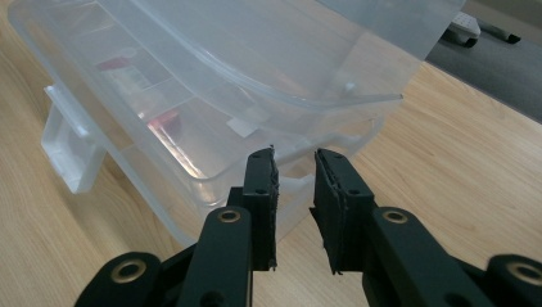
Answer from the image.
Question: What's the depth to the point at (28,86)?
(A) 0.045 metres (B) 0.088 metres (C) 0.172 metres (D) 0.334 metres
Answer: (D)

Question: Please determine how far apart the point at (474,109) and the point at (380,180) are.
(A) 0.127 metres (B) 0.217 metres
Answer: (B)

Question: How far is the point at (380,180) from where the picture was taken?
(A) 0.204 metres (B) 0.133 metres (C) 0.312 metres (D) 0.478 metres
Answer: (C)

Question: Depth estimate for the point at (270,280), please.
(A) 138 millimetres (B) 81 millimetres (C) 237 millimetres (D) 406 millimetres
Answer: (C)

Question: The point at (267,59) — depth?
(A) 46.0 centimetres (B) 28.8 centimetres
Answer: (B)

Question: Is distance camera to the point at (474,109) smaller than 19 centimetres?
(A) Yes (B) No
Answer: (B)

